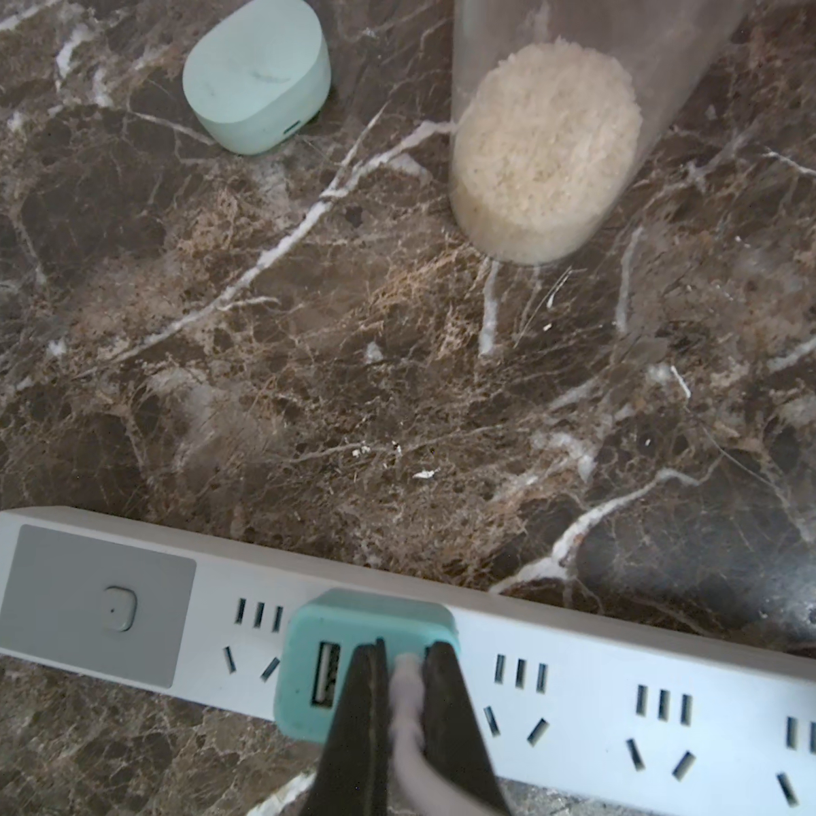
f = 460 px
### Which way should I jog the tool to line it up with the mint headset case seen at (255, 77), left or right?
Left.

### Would the gripper have to move left or right to meet the long power strip?
Right.

### How much farther forward along the gripper's pointing direction is the teal charger than the fingertips?
14 millimetres.

### What's the approach distance from the fingertips to the long power strip?
29 millimetres.

### Is the gripper going to be short of the mint headset case even after moving 200 millimetres in the direction it points?
No.

